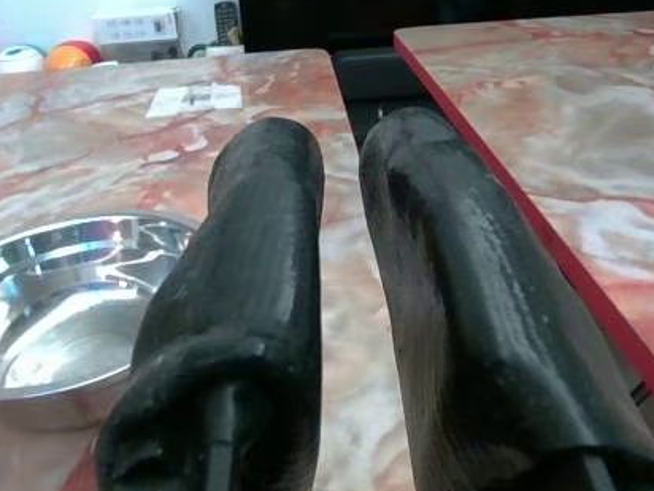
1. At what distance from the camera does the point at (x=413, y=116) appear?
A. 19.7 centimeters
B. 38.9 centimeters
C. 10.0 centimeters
C
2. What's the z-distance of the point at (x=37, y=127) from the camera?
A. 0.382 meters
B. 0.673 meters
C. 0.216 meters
B
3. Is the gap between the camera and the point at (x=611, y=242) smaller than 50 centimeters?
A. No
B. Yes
B
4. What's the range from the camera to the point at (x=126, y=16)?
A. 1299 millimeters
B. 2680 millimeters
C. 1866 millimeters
A
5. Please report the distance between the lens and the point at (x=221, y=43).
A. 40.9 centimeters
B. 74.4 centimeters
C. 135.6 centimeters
C
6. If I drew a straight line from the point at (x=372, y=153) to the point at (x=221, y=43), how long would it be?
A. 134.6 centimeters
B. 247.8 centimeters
A
